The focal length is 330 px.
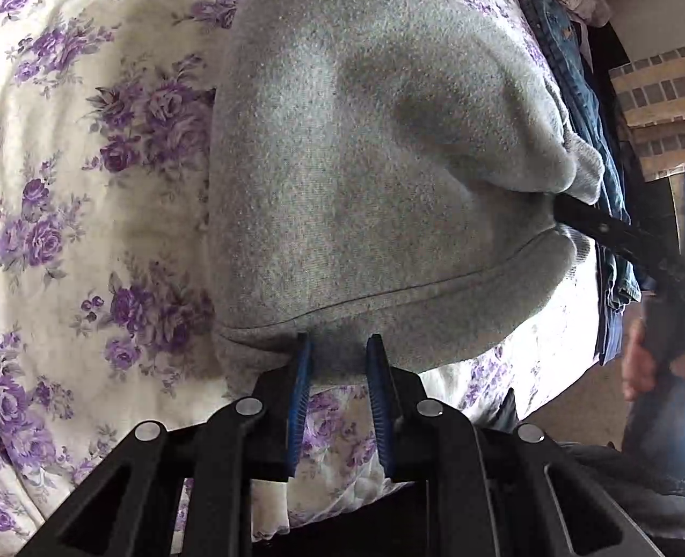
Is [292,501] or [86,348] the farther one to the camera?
[292,501]

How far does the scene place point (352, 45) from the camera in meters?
0.113

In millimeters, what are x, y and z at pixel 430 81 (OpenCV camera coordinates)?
(40, -89, 127)

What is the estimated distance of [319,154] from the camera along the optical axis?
123 mm

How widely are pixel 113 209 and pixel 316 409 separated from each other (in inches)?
5.34

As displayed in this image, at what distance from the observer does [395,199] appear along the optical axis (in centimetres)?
14.2

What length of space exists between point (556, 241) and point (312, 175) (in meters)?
0.146

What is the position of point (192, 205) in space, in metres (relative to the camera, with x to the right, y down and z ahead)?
(-0.067, -0.032, 0.134)

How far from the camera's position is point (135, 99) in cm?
11.7

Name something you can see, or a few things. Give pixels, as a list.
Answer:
- flowered bedspread (45, 181)

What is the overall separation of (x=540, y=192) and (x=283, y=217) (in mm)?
155

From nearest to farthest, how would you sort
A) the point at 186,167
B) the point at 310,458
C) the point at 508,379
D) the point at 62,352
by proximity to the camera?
1. the point at 62,352
2. the point at 186,167
3. the point at 310,458
4. the point at 508,379

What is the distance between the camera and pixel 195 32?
0.130 meters

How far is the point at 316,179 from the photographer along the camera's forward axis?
0.409 feet

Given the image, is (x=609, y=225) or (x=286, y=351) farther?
(x=609, y=225)

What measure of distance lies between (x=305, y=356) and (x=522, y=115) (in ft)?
0.514

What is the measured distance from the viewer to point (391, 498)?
196 mm

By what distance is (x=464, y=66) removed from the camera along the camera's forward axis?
125 millimetres
